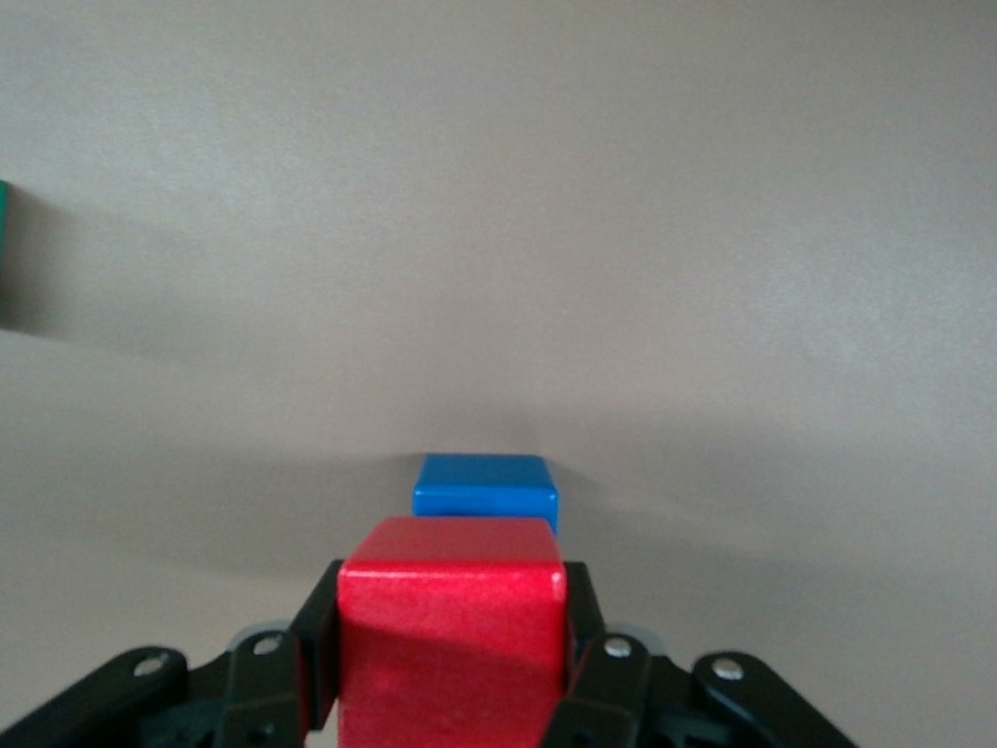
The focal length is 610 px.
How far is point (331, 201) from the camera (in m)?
0.239
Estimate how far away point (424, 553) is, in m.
0.142
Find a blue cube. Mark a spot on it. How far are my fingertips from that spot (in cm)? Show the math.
Where the fingertips would meet: at (462, 596), depth ≈ 16.4 cm
Blue cube: at (458, 483), depth ≈ 20.7 cm
Forward = object depth - fingertip depth = 20.7 - 16.4 = 4.3 cm
Right of the fingertips ≈ -0.4 cm
Down from the fingertips ≈ -2.3 cm
Total distance = √(forward² + right² + down²) = √(4.3² + (-0.4)² + (-2.3)²) = 4.9 cm
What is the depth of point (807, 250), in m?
0.248
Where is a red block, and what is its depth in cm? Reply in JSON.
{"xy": [452, 600], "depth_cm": 13.4}
